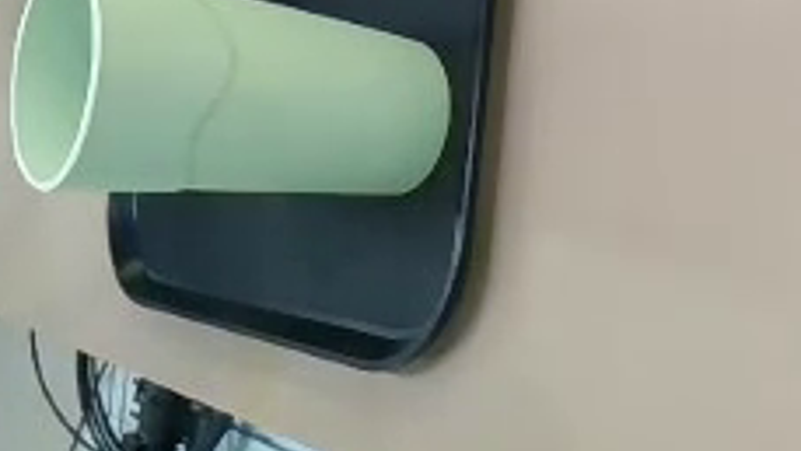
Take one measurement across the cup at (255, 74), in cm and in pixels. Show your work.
Real size ≈ 17.2 cm
Edges: (16, 72), (446, 77)
Apparent size = √((446 − 16)² + (77 − 72)²) = 430 px
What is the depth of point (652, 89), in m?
0.40
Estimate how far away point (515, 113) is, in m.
0.46
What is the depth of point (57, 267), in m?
0.87
